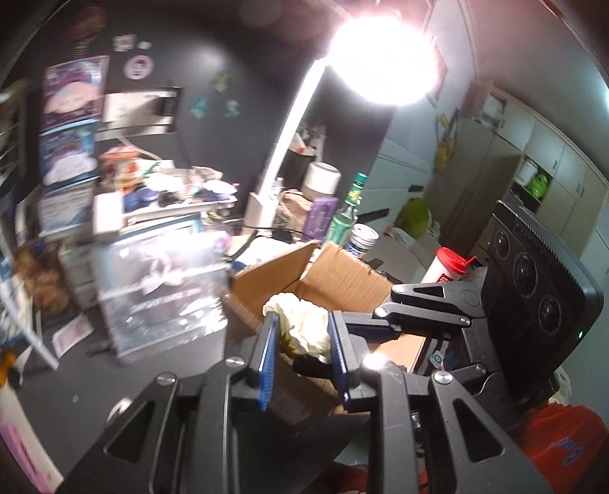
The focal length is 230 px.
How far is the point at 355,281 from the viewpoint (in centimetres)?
31.9

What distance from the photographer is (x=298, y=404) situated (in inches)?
8.25

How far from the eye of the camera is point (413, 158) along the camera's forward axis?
119.6 centimetres

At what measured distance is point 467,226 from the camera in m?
2.17

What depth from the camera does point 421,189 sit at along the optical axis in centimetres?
165.9

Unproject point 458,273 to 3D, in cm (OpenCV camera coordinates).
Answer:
(33.9, 3.5, 43.3)

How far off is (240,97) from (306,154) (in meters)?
0.24

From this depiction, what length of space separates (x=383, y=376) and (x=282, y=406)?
221 mm

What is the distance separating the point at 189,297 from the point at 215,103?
40.3 centimetres

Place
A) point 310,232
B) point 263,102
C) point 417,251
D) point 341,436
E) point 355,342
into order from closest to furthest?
point 355,342 < point 341,436 < point 263,102 < point 310,232 < point 417,251

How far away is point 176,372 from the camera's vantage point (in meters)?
0.27

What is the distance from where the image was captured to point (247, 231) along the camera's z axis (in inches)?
20.11

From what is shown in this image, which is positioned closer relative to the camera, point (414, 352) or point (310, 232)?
point (414, 352)

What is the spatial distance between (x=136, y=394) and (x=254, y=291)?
23.1 centimetres

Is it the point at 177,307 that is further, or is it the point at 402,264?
the point at 402,264

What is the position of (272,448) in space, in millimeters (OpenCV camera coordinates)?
(-41, 251, 226)

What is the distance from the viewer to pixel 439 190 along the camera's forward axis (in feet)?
7.38

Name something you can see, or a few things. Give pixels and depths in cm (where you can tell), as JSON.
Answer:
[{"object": "white flower", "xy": [302, 326], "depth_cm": 12.6}, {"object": "clear plastic bag", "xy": [160, 289]}, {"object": "open cardboard box", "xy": [343, 273], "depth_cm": 32.6}, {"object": "dark bench", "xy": [94, 376]}, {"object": "bright lamp", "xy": [380, 56]}]
